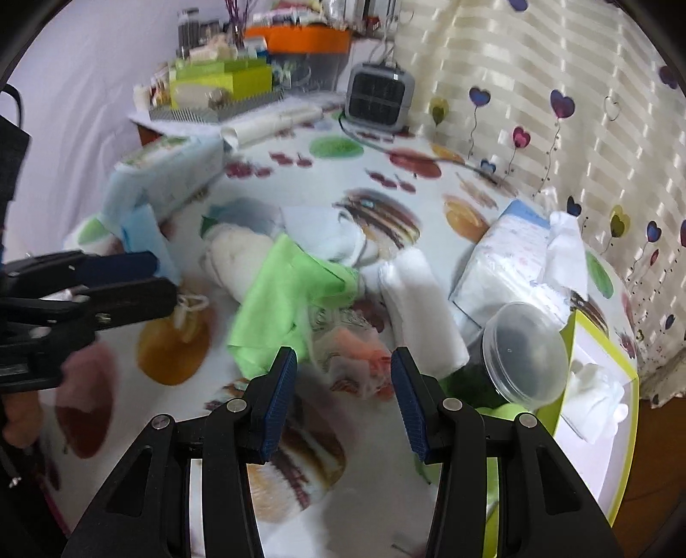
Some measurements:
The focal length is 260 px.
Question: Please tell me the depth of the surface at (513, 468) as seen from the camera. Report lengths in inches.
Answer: 1.9

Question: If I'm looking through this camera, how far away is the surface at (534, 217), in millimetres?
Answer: 201

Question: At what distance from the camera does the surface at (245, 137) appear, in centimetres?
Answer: 32.6

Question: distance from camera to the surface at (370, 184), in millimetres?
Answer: 306

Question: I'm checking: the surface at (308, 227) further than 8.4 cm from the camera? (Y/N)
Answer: Y.

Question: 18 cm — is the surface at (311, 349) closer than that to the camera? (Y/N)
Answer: Y.

